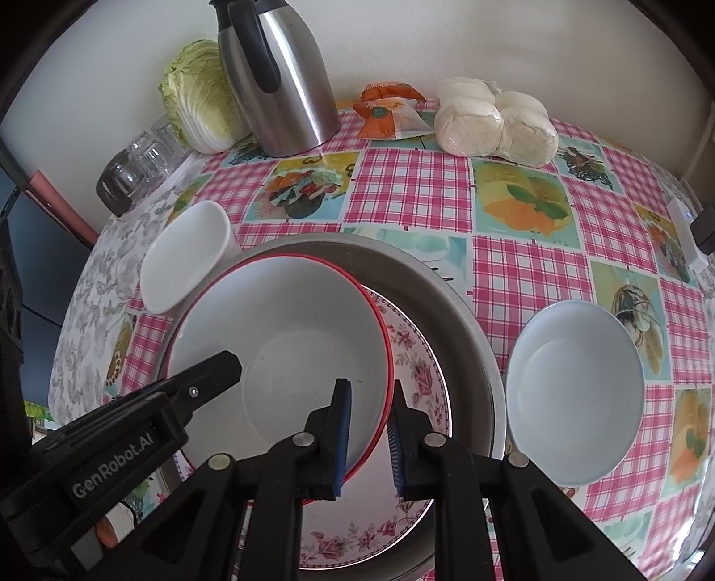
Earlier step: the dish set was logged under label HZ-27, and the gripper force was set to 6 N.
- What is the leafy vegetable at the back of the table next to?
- The steel flask
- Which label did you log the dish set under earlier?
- I logged the dish set under label HZ-27.
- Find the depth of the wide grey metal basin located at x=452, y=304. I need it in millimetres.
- 143 millimetres.
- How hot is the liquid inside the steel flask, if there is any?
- I can't tell from the photo.
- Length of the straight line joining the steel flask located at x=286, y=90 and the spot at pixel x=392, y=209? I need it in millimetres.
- 205 millimetres.
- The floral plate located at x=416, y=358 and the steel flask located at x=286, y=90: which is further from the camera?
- The steel flask.
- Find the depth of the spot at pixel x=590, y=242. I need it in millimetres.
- 201 millimetres.
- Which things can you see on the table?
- Bowls, a floral plate, a metal basin, a steel flask, a cabbage, glasses, an orange packet and white wrapped bundles
